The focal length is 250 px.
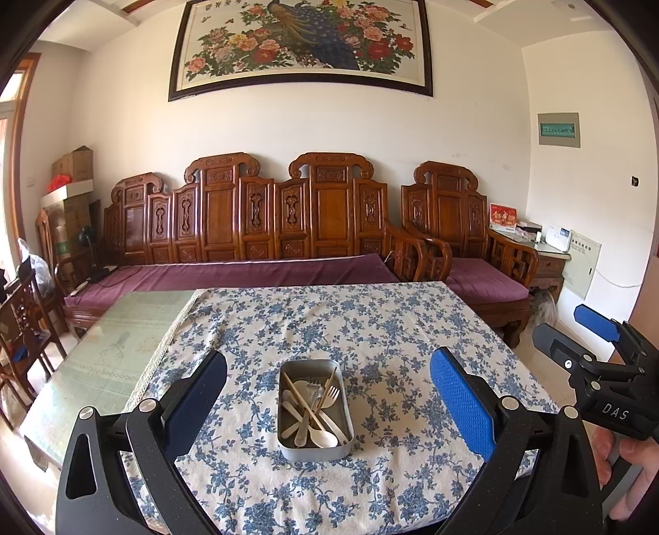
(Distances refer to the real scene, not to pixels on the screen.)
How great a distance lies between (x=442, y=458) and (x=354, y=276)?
3.330 ft

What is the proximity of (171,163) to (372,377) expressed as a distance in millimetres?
1740

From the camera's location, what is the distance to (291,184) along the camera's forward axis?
57.40 inches

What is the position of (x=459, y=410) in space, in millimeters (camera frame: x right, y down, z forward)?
(52, 52, 82)

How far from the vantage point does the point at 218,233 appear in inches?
57.88

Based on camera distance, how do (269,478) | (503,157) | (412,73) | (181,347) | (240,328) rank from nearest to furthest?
(269,478) → (181,347) → (240,328) → (412,73) → (503,157)

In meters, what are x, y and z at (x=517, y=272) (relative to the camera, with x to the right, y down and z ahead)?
(1.192, -0.050, 1.286)

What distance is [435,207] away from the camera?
5.069 ft

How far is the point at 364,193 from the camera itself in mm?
1497

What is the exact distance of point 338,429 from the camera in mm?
382

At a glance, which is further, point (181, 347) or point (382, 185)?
point (382, 185)

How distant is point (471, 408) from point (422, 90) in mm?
1885

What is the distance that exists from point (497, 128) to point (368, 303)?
1.83 meters

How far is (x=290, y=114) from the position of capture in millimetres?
1323

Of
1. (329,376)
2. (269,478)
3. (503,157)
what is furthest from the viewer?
(503,157)

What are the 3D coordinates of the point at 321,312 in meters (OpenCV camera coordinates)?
(-0.024, 0.101, 0.775)

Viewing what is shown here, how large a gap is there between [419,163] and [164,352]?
1.72m

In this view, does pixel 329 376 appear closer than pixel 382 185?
Yes

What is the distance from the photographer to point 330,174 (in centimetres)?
146.0

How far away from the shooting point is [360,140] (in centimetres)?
142.3

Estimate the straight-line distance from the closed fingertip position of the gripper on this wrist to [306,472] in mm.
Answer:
337

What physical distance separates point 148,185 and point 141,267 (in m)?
0.58

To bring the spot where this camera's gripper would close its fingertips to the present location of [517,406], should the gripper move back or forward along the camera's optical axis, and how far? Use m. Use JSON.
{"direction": "back", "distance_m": 0.068}

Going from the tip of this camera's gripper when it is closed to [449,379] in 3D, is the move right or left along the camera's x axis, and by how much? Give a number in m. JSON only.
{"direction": "right", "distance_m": 0.052}

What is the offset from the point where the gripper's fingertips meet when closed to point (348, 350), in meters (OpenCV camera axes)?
(0.048, 0.141, 0.488)

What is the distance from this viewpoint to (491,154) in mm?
1473
